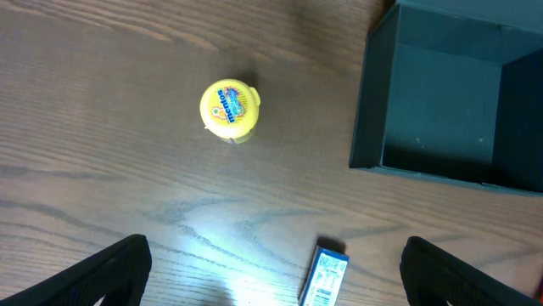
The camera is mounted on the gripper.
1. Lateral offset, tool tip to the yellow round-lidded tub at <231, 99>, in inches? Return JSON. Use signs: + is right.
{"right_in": -1.5}
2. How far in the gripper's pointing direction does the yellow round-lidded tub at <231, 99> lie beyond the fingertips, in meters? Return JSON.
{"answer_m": 0.184}
